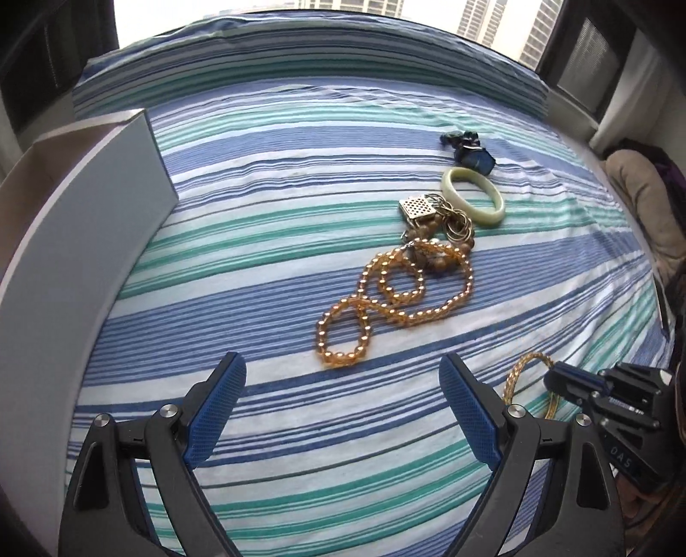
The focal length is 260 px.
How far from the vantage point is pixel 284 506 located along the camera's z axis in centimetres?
11.1

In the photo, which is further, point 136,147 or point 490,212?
point 490,212

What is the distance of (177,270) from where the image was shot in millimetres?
174

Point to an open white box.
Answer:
[86, 239]

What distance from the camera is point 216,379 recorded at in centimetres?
8.8

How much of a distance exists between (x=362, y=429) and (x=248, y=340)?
0.293 feet

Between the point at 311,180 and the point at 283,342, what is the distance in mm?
149

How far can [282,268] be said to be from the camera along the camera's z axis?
0.185 m

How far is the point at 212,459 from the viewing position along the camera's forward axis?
0.119 meters

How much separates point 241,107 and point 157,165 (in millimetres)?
207

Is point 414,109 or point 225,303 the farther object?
point 414,109

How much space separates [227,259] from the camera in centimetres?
18.4

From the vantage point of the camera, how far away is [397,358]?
0.164 m

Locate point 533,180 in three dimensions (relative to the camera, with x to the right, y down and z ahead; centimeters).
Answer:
(29.1, -15.5, 30.0)

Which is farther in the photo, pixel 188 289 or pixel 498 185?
pixel 498 185

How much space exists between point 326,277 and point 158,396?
0.144 m

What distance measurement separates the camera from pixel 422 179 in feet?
0.821

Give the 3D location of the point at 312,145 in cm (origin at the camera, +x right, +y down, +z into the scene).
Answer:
(-3.0, -14.9, 25.8)
